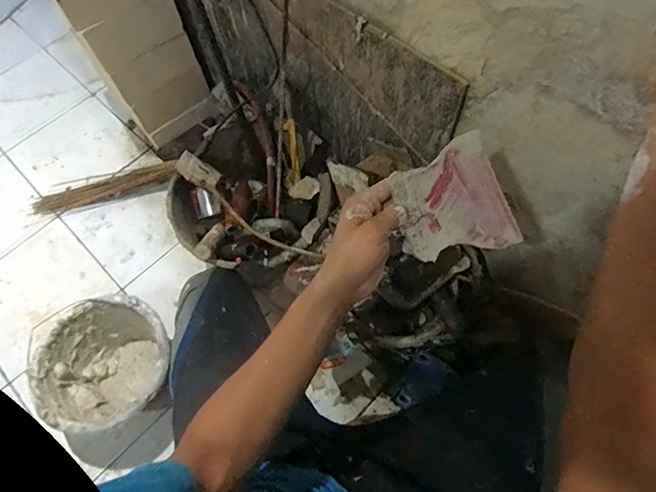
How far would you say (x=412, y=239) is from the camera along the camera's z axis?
0.455 metres

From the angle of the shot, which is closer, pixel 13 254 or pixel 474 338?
pixel 474 338

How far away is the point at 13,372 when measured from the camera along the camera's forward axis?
0.994 meters

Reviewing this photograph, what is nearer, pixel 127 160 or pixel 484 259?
pixel 484 259

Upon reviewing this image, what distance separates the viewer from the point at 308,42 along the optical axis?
0.740 metres

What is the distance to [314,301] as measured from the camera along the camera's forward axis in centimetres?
44.7

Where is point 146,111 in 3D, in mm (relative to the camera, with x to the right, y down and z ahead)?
(-454, -338, 1101)

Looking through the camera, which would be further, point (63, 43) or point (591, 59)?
point (63, 43)

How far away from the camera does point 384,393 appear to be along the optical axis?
2.988ft

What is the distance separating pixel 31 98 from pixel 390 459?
1454mm

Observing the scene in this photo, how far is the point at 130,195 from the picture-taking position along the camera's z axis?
45.47 inches

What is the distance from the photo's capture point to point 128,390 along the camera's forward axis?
927 mm

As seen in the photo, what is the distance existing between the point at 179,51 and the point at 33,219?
593mm

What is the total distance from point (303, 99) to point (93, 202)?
65.8cm

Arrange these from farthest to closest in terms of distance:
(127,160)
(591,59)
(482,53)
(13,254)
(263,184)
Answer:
(127,160) > (13,254) > (263,184) > (482,53) > (591,59)

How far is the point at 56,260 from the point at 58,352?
0.329 meters

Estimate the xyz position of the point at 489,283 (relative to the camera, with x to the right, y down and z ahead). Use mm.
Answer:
(313, 72, 851)

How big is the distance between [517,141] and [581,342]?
12.97 inches

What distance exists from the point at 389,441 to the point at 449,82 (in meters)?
0.508

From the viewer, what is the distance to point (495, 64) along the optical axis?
521 millimetres

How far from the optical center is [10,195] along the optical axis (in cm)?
119.9

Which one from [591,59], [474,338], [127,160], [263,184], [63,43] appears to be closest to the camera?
[591,59]

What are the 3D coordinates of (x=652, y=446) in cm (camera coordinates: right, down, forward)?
(21.5, 13.3, 29.2)
